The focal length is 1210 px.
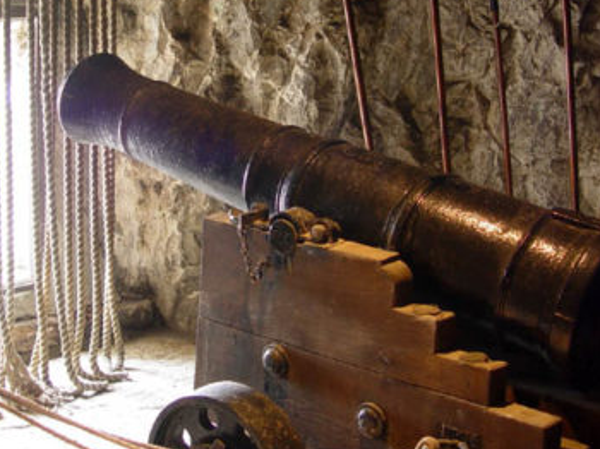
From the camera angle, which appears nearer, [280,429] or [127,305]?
[280,429]

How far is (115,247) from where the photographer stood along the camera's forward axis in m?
5.93

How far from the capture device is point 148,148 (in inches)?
151

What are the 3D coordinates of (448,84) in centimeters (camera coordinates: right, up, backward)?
(67, 63, -547)

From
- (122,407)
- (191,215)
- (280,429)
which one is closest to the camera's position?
(280,429)

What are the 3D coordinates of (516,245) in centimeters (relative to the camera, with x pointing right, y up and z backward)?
(56, -5, -313)

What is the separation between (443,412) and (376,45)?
2.57 m

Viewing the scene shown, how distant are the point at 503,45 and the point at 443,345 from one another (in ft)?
8.15

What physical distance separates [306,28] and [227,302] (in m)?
2.00

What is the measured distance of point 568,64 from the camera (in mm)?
4976

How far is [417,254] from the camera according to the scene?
10.8ft

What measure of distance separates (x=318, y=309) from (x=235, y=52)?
7.47 ft

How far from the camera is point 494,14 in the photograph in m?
5.03

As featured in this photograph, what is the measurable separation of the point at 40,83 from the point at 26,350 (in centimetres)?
133

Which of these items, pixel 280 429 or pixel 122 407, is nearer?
pixel 280 429

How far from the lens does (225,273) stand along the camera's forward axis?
11.7ft

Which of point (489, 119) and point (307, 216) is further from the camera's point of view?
point (489, 119)

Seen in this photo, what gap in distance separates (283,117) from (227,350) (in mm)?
1946

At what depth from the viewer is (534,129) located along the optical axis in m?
5.29

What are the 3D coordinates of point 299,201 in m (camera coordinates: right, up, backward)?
(0.00, 0.07, -3.49)

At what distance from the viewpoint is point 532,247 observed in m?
3.11

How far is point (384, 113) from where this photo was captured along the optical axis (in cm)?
538

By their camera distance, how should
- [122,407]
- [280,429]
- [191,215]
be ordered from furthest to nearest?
1. [191,215]
2. [122,407]
3. [280,429]
